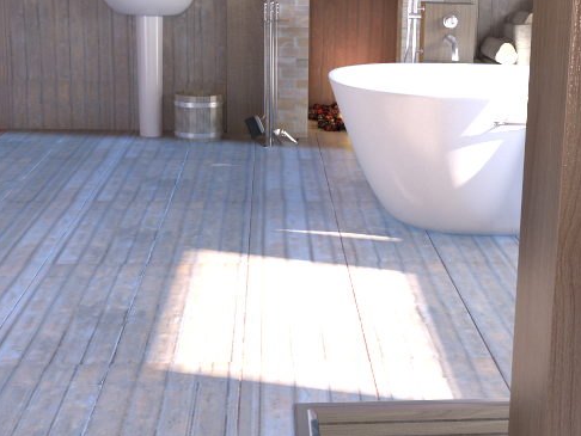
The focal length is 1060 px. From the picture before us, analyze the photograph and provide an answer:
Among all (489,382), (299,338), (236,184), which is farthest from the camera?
(236,184)

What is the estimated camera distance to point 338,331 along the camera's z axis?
3531 millimetres

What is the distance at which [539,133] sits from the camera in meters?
1.68

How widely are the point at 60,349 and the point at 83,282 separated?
0.65 meters

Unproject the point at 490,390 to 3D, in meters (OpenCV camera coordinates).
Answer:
(0.58, 0.50, 3.07)

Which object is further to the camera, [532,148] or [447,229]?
[447,229]

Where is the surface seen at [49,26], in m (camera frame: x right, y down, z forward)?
(-1.51, -1.21, 6.85)

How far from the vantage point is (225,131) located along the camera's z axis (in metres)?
7.00

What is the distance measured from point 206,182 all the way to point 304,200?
62 cm

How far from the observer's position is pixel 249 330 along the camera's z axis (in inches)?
140

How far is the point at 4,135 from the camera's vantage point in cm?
677

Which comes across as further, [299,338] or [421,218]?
[421,218]

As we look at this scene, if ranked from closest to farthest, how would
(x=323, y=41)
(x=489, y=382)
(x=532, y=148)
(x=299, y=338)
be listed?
(x=532, y=148)
(x=489, y=382)
(x=299, y=338)
(x=323, y=41)

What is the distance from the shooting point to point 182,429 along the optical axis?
9.38ft

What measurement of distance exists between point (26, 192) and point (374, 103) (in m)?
1.91

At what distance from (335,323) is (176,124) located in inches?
132

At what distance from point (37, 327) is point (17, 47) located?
12.2 feet

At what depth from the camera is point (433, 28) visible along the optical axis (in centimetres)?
541

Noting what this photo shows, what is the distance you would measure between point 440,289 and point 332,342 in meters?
0.67

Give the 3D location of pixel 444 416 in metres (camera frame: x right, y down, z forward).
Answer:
(0.42, 0.54, 2.89)

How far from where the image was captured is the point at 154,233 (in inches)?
184

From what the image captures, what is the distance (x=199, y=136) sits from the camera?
6634 millimetres

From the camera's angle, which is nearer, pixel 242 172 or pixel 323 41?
pixel 242 172
